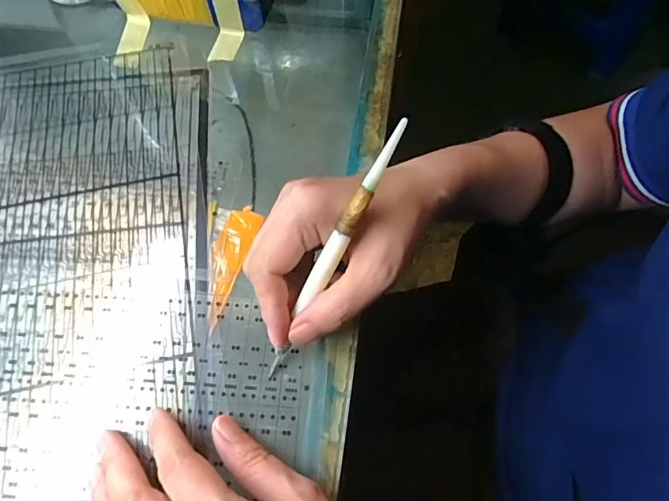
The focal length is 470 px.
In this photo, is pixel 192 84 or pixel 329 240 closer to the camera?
pixel 329 240

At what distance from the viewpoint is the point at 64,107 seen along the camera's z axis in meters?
0.343

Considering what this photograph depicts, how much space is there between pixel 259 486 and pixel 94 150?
245mm

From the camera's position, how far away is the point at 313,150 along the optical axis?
0.546 m

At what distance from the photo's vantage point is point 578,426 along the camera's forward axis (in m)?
0.366

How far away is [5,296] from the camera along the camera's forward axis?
0.919ft

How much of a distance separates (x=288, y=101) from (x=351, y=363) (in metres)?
0.381

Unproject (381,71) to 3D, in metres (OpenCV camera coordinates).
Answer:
(0.035, -0.135, 0.353)

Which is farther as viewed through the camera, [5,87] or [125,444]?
[5,87]

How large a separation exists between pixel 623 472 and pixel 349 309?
253 millimetres

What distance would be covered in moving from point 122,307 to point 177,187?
0.086 meters

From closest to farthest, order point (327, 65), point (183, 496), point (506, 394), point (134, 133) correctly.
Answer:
1. point (183, 496)
2. point (134, 133)
3. point (506, 394)
4. point (327, 65)

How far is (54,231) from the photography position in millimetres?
297

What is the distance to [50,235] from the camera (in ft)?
0.973

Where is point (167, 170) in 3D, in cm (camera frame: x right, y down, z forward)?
(-11.2, -5.3, 31.3)

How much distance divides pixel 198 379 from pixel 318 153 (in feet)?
1.140

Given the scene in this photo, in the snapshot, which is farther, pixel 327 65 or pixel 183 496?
pixel 327 65

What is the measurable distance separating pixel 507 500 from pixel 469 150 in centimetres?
29.9

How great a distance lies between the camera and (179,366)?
0.260 meters

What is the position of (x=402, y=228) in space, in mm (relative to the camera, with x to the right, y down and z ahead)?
(34, -11, 238)

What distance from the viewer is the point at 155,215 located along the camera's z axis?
29.9 centimetres

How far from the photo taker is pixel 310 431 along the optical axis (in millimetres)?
249

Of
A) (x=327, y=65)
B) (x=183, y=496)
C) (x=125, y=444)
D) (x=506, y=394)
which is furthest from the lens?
(x=327, y=65)
